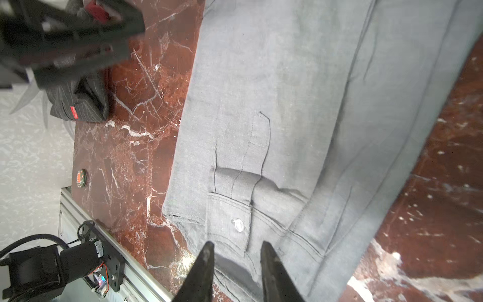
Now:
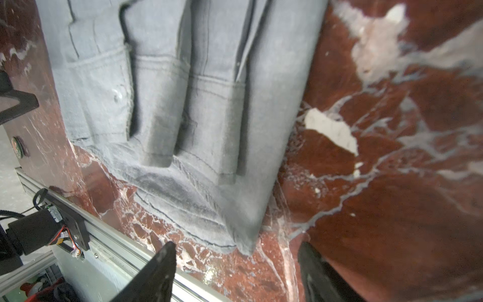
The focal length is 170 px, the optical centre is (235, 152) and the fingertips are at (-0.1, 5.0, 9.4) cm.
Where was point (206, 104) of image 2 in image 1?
[295, 249]
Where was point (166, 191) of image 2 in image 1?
[244, 282]
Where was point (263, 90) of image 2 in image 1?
[334, 260]
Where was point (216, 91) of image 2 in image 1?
[306, 248]
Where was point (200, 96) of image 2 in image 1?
[291, 242]
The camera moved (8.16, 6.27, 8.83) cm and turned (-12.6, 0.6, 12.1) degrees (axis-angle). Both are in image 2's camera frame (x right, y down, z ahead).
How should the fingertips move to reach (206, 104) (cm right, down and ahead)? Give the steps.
Match in image 1: (295, 249)
Lens distortion: small
With the camera's turn undone = (295, 249) rotated by (12.6, -0.6, -12.1) degrees = (302, 192)
Disparity in x = 302 - 206 = 96 px
Pixels from centre = 302 - 235 = 67 px
Depth = (focal length · move right - pixels from centre · move ahead) / disparity = (170 · 8.16 - 67 · 8.83) / 96 = (1387.2 - 591.61) / 96 = 795.59 / 96 = 8.3 cm
Right of the camera = (x - centre x) · depth / focal length = (206 - 235) · 8.3 / 170 = -1.4 cm
Down from the camera = (y - centre y) · depth / focal length = (104 - 152) · 8.3 / 170 = -2.3 cm
From the fingertips = (right, down, depth) - fingertips = (-1.4, -2.3, 8.3) - (-0.1, 5.0, 9.4) = (-1.3, -7.3, -1.1) cm
Would the fingertips close on that exact spot? no
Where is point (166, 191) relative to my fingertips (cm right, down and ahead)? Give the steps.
Match in image 1: (244, 282)
Lens distortion: small
With the camera's turn undone = (244, 282) rotated by (12.6, -0.6, -12.1) degrees = (261, 227)
Disparity in x = 261 - 166 = 95 px
Pixels from centre = 261 - 235 = 26 px
Depth = (focal length · move right - pixels from centre · move ahead) / disparity = (170 · 8.16 - 26 · 8.83) / 95 = (1387.2 - 229.58) / 95 = 1157.62 / 95 = 12.2 cm
Right of the camera ≈ -4.9 cm
Down from the camera ≈ 2.6 cm
From the fingertips = (right, down, depth) - fingertips = (-4.9, 2.6, 12.2) - (-0.1, 5.0, 9.4) = (-4.8, -2.4, 2.8) cm
Would the fingertips close on that exact spot? no
